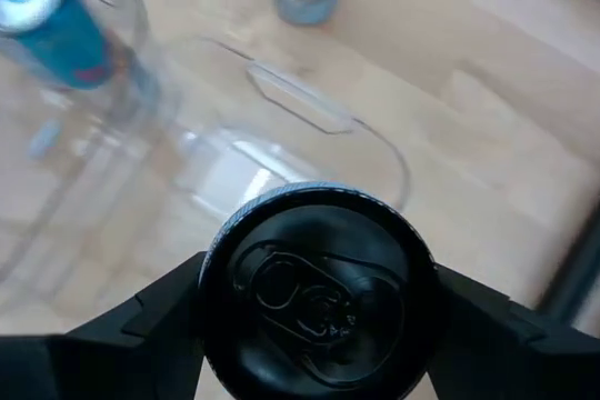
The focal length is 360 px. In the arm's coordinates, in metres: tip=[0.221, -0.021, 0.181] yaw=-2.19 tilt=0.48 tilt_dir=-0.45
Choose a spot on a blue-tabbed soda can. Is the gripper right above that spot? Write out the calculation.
Blue-tabbed soda can: at (51, 26)
Spot straight below the gripper: (311, 262)
Offset right in the image ~ -0.138 m
Offset up in the image ~ 0.121 m
Image right, in the arm's axes = (cos(yaw), sin(yaw)) = (cos(-2.19), sin(-2.19)) = (-0.580, -0.814)
Image up, in the arm's axes = (-sin(yaw), cos(yaw)) = (0.814, -0.580)
Move = offset right * image right + offset up * image up = -0.138 * (-0.580, -0.814) + 0.121 * (0.814, -0.580) = (0.179, 0.042) m
Target = tip + move = (0.221, -0.021) + (0.179, 0.042) = (0.400, 0.021) m
Length of the move = sqrt(0.179**2 + 0.042**2) = 0.184 m
Lined up (within 0.02 m)? 0.184 >= 0.02, so no
